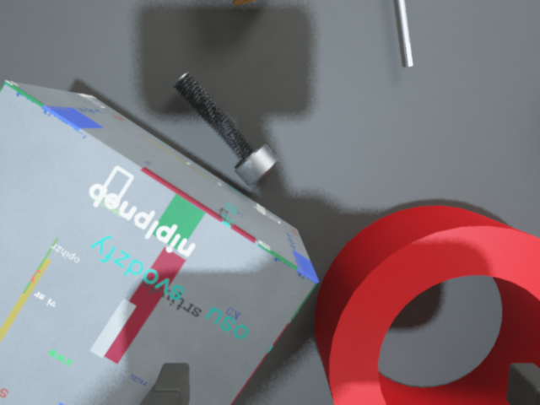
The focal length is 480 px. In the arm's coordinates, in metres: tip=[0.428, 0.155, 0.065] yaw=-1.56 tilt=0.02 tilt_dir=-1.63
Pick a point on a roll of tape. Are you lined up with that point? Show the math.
Roll of tape: at (407, 270)
Going straight down, the gripper lands at: (314, 288)
Error right in the image: about 0.030 m
Error up in the image: about 0.024 m
Image right, in the arm's axes = (cos(yaw), sin(yaw)) = (cos(-1.56), sin(-1.56)) = (0.011, -1.000)
Image up, in the arm's axes = (-sin(yaw), cos(yaw)) = (1.000, 0.011)
Move = error right * image right + error up * image up = 0.030 * (0.011, -1.000) + 0.024 * (1.000, 0.011) = (0.024, -0.030) m
Goal = tip + move = (0.428, 0.155) + (0.024, -0.030) = (0.452, 0.125) m
Distance to move = sqrt(0.024^2 + (-0.030)^2) = 0.038 m
Lined up (within 0.02 m)? 0.038 >= 0.02, so no
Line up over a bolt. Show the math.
Bolt: at (208, 110)
Going straight down, the gripper lands at: (314, 288)
Error right in the image: about -0.050 m
Error up in the image: about 0.086 m
Image right, in the arm's axes = (cos(yaw), sin(yaw)) = (cos(-1.56), sin(-1.56)) = (0.011, -1.000)
Image up, in the arm's axes = (-sin(yaw), cos(yaw)) = (1.000, 0.011)
Move = error right * image right + error up * image up = -0.050 * (0.011, -1.000) + 0.086 * (1.000, 0.011) = (0.085, 0.051) m
Goal = tip + move = (0.428, 0.155) + (0.085, 0.051) = (0.513, 0.206) m
Distance to move = sqrt(0.085^2 + 0.051^2) = 0.099 m
Lined up before the move (within 0.02 m)? 0.099 >= 0.02, so no
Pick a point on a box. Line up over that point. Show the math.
Box: at (129, 261)
Going straight down, the gripper lands at: (314, 288)
Error right in the image: about -0.070 m
Error up in the image: about 0.037 m
Image right, in the arm's axes = (cos(yaw), sin(yaw)) = (cos(-1.56), sin(-1.56)) = (0.011, -1.000)
Image up, in the arm's axes = (-sin(yaw), cos(yaw)) = (1.000, 0.011)
Move = error right * image right + error up * image up = -0.070 * (0.011, -1.000) + 0.037 * (1.000, 0.011) = (0.036, 0.070) m
Goal = tip + move = (0.428, 0.155) + (0.036, 0.070) = (0.464, 0.225) m
Distance to move = sqrt(0.036^2 + 0.070^2) = 0.079 m
Lined up before the move (within 0.02 m)? 0.079 >= 0.02, so no
